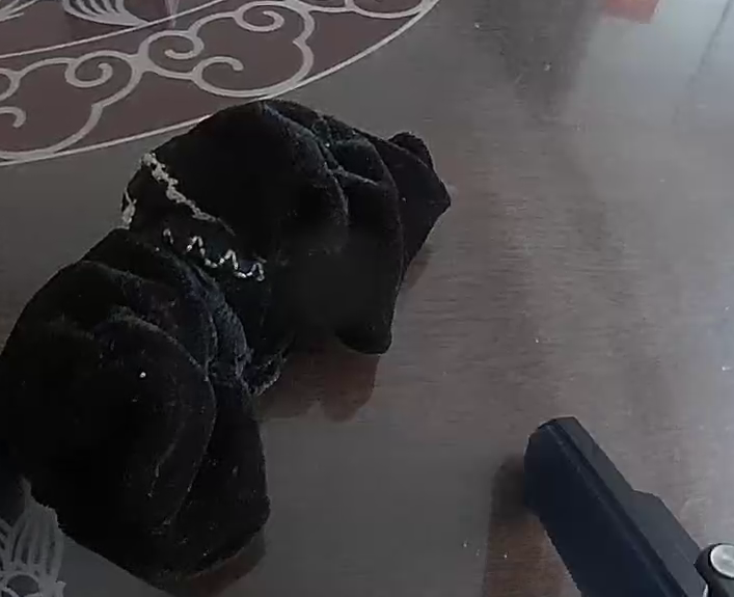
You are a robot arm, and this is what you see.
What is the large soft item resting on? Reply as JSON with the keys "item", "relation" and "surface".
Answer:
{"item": "soft fabric item", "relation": "on", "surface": "table"}
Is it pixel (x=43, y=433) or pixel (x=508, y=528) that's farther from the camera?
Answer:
Pixel (x=508, y=528).
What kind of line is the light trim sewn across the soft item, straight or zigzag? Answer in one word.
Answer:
Zigzag
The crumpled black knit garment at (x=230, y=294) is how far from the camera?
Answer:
9.8cm.
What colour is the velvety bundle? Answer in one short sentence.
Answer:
The velvety bundle is black.
